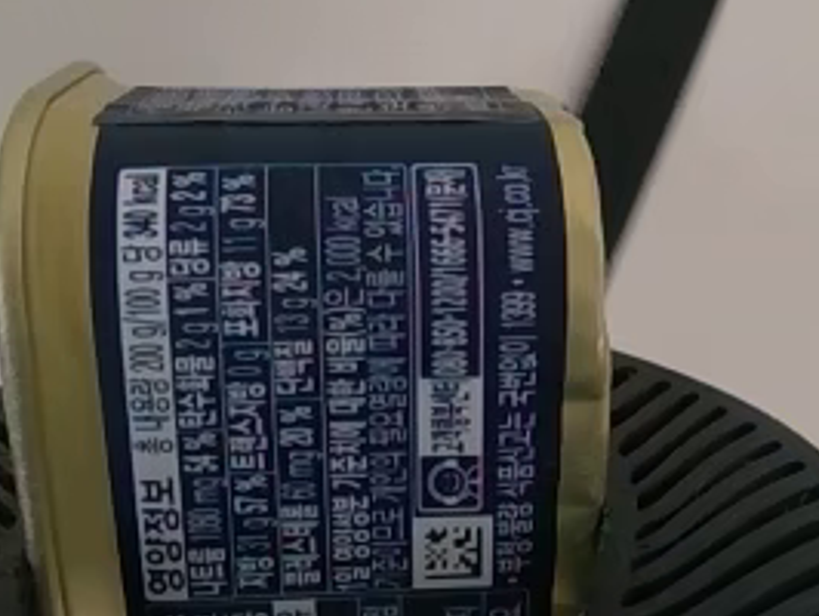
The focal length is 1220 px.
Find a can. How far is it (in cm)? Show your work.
Position in the image: (303, 334)
Edge pixels: (28, 543), (594, 515)
Size in the image = sqrt((594 - 28)^2 + (543 - 515)^2) = 567 px
Physical size ≈ 4.5 cm
Depth = focal length * physical size / size in the image = 1220 * 4.5 / 567 = 9.7 cm
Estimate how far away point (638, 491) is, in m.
0.101
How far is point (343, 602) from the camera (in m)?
0.097
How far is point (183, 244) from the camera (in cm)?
8.9
